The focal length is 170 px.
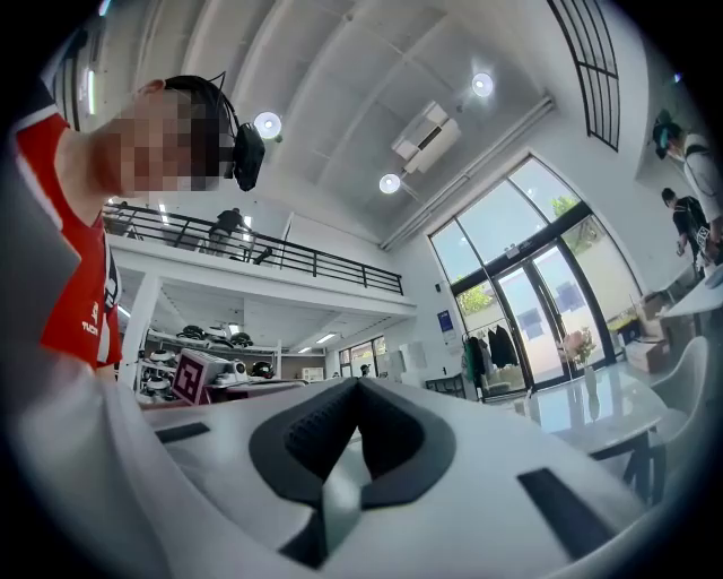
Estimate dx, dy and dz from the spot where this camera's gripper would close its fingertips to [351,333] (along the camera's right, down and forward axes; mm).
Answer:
(-279, 1419, 5294)

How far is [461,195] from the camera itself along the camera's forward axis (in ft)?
10.551

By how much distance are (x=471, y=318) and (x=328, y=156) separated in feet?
15.611

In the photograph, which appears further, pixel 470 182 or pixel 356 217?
pixel 356 217

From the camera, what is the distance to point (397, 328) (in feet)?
14.063

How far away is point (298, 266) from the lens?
306.7 centimetres

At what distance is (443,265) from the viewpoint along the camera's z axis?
3.796 metres

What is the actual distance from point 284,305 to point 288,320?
841 millimetres

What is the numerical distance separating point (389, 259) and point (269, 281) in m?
3.258

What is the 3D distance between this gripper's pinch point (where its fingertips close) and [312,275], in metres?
3.095

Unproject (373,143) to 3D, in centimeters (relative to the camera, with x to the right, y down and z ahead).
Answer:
(28.6, -325.9, 314.5)

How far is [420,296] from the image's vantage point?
386.3 centimetres

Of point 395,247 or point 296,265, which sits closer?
point 296,265

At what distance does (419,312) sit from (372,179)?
11.629 ft

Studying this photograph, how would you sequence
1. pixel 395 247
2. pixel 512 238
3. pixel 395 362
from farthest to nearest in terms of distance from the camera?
pixel 395 247, pixel 395 362, pixel 512 238

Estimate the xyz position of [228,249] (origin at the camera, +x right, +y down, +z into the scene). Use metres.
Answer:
(-2.329, -0.678, 2.526)

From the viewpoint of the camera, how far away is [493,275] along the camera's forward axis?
9.203 ft

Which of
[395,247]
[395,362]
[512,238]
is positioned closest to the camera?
[512,238]

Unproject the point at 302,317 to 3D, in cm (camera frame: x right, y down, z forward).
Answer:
(-128.5, 64.8, 359.5)

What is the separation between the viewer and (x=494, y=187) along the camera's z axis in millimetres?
2847

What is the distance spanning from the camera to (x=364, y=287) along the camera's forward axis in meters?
3.346

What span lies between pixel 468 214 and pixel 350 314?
363.3 cm

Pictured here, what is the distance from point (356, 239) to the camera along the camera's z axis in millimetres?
4337

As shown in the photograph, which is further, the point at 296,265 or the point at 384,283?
the point at 384,283

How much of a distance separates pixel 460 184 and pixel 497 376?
13.002ft

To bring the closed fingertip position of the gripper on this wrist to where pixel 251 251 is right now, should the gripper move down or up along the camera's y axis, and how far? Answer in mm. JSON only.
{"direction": "up", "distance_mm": 643}

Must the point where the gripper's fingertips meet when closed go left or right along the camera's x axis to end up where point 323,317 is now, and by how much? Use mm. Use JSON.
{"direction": "left", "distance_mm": 827}
